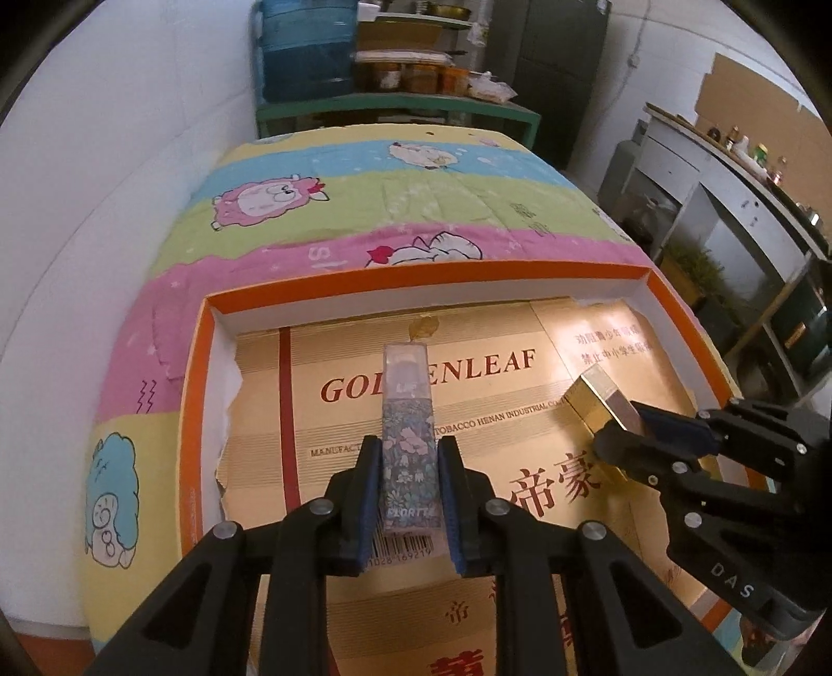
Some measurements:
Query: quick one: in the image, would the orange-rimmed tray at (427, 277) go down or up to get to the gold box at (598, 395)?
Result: Down
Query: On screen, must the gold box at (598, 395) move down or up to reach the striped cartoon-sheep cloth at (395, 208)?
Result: Up
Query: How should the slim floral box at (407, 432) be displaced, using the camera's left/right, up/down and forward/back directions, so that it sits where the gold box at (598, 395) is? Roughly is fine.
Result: Right: 9 cm, up: 1 cm, forward: 2 cm
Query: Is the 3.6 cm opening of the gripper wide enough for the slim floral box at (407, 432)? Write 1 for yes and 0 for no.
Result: 1
